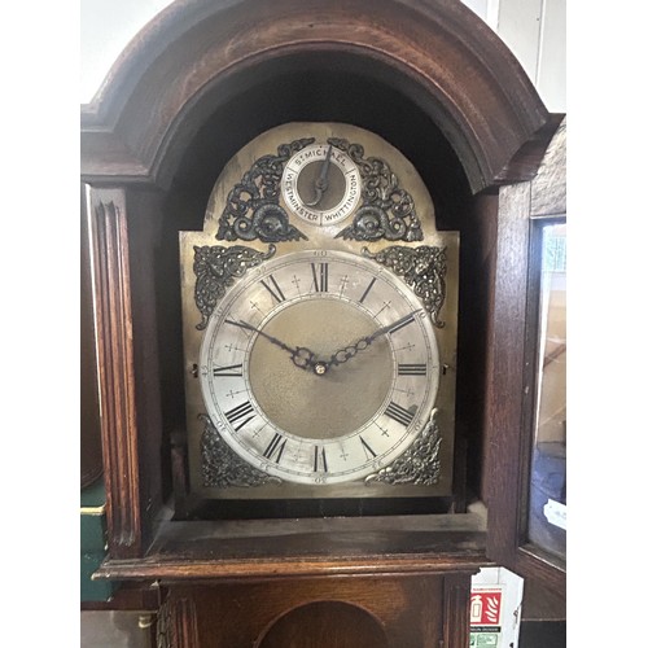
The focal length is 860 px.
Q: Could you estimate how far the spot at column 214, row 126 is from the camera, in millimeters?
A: 909 mm
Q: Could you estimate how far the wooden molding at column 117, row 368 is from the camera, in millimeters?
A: 834 mm
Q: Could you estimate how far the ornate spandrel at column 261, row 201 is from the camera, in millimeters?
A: 913 mm
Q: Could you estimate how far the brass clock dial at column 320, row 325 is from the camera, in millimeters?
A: 913 mm
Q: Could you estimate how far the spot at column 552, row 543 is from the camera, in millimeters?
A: 814 mm
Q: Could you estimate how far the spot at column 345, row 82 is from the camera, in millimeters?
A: 895 mm
